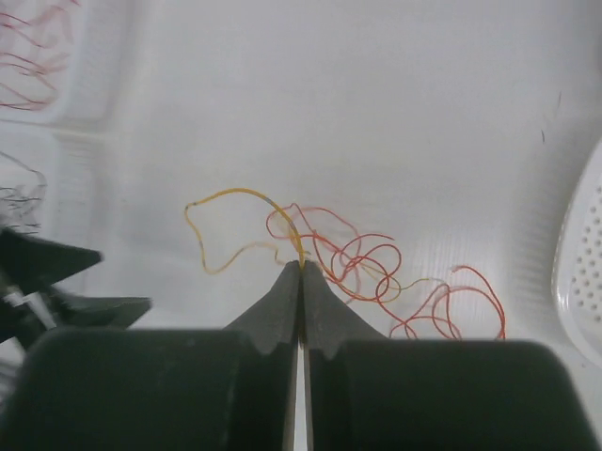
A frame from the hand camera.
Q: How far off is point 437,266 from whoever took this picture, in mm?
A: 431 millimetres
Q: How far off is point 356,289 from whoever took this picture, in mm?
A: 451 millimetres
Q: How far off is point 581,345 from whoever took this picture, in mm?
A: 314 millimetres
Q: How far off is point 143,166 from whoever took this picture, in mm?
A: 545 millimetres
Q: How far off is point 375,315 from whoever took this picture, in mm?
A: 442 millimetres
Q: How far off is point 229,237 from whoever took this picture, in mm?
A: 500 millimetres
